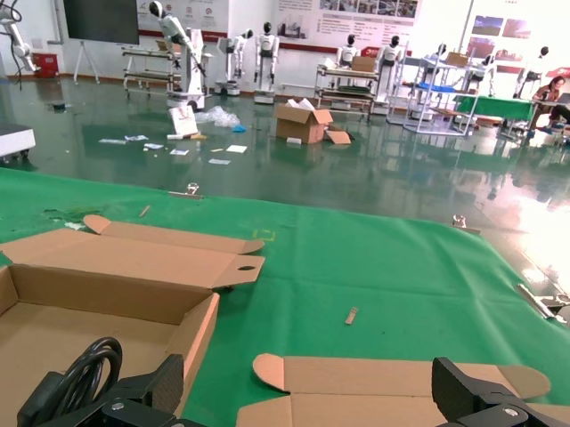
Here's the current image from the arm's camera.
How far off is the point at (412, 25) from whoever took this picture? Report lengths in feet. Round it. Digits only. 18
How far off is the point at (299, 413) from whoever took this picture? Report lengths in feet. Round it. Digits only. 1
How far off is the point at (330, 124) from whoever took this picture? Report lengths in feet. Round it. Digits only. 15
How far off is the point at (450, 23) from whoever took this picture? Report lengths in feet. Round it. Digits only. 17
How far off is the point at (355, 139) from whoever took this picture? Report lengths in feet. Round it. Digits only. 15
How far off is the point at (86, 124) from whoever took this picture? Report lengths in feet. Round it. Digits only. 13
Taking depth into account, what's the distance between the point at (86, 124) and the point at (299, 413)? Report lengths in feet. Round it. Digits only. 15
